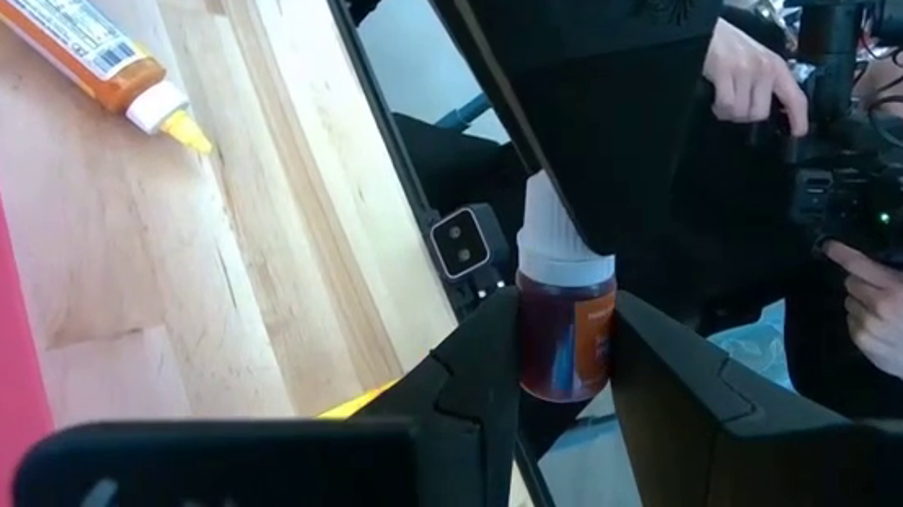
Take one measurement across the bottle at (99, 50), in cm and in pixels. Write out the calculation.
True size ~ 3.3 cm
Edges: (73, 80), (118, 29)
Apparent size = sqrt((118 - 73)**2 + (80 - 29)**2) = 68 px
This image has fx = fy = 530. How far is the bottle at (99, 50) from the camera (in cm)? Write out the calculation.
Distance = focal length * true size / apparent size = 530 * 3.3 / 68 = 25.7 cm
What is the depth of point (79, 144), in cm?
26.0
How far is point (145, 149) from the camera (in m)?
0.283
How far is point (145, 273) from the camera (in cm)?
25.7
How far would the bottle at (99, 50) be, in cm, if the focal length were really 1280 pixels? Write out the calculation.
Distance = focal length * true size / apparent size = 1280 * 3.3 / 68 = 62.1 cm
